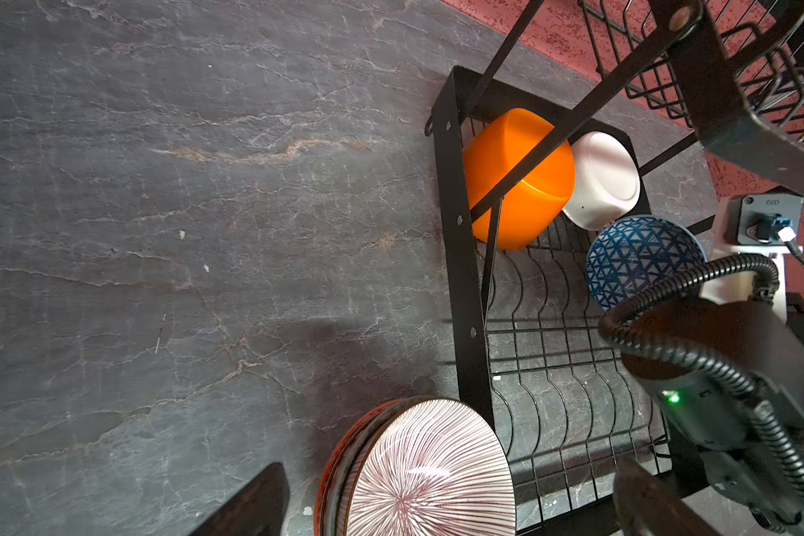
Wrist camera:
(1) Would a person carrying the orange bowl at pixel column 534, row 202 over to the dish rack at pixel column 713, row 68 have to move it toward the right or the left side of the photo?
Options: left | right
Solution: right
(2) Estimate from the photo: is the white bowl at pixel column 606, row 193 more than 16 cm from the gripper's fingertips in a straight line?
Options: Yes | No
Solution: Yes
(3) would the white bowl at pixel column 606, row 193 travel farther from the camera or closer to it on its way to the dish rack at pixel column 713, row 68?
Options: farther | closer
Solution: closer
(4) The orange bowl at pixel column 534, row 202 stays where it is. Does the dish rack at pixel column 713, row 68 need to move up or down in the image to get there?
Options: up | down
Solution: down
